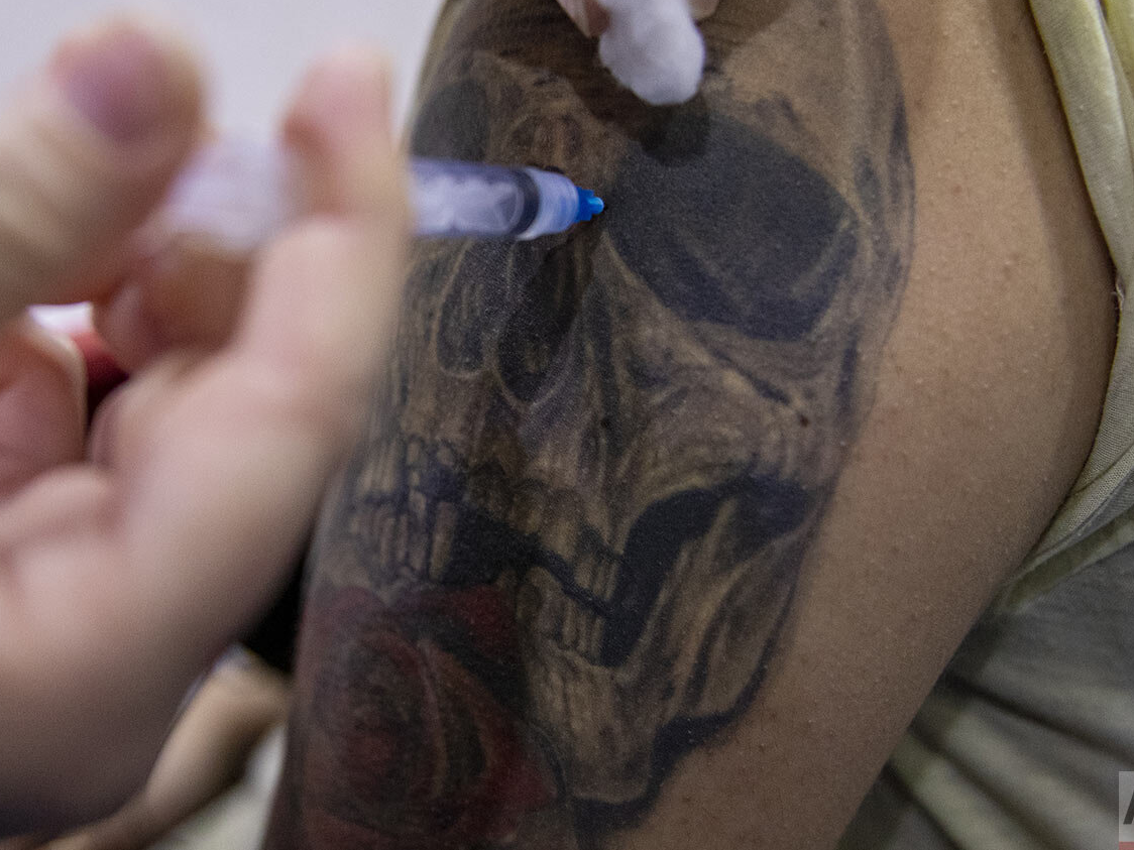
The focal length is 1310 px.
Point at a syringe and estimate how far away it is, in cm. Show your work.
Position in the image: (436, 191)
Endpoints: (169, 194), (602, 203)
Apparent size = sqrt((602 - 169)**2 + (203 - 194)**2) = 433 px
True size ~ 6.5 cm
Depth = focal length * true size / apparent size = 1310 * 6.5 / 433 = 19.7 cm
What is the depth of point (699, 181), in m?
0.224
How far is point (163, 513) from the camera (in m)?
0.153
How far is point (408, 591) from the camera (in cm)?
24.8
